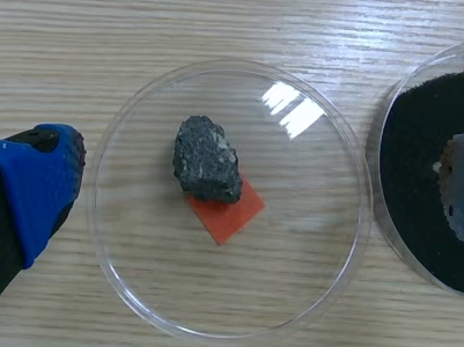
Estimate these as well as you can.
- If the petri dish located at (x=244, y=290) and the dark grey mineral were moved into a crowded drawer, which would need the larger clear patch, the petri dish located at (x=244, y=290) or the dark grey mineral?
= the petri dish
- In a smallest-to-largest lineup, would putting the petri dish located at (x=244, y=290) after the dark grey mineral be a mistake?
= no
